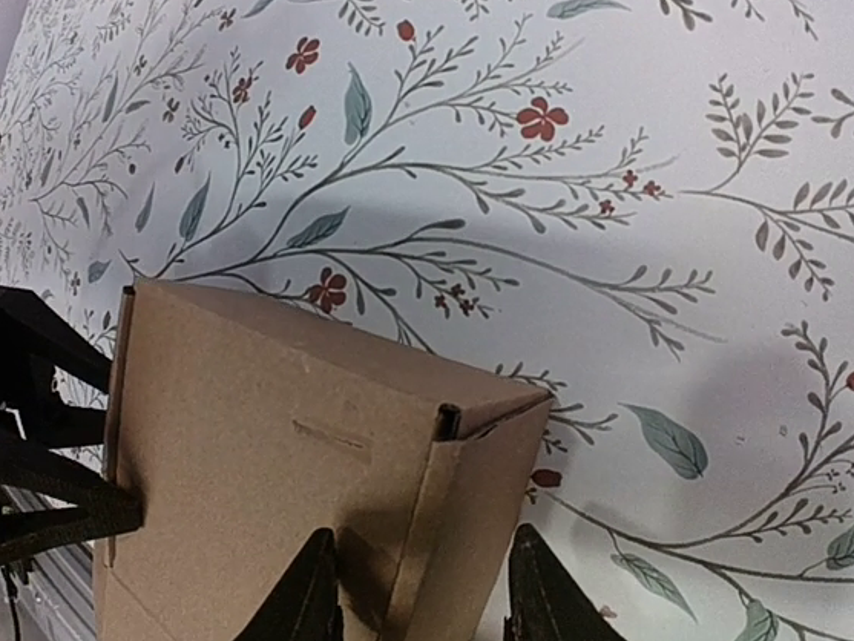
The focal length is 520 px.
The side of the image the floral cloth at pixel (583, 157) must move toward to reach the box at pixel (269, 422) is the left.
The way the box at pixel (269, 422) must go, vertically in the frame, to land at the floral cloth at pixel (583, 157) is up.
